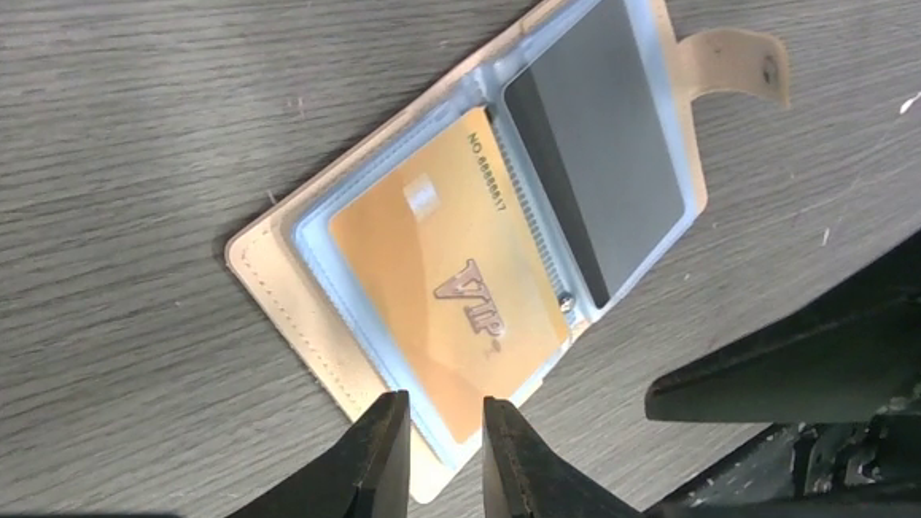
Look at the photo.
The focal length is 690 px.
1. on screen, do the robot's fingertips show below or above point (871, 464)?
Above.
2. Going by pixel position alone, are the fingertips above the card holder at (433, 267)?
No.
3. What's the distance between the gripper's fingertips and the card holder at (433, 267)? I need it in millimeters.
About 53 mm.
